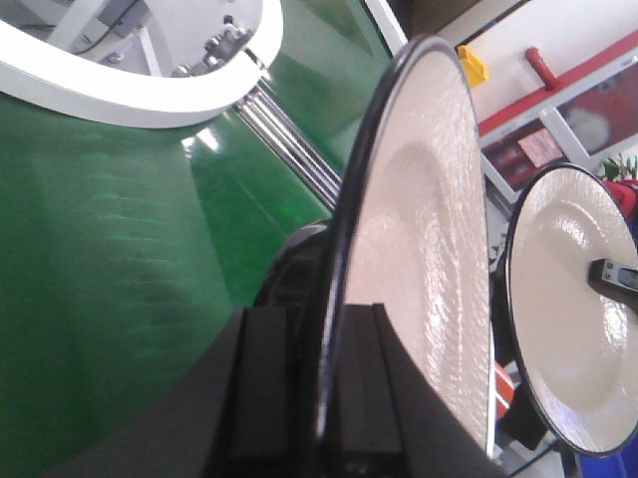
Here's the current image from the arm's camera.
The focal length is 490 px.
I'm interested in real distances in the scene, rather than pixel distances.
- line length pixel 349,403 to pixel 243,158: 532mm
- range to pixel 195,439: 68mm
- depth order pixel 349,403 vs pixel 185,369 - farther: Pixel 185,369
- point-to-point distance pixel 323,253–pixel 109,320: 336mm
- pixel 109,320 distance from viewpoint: 383mm
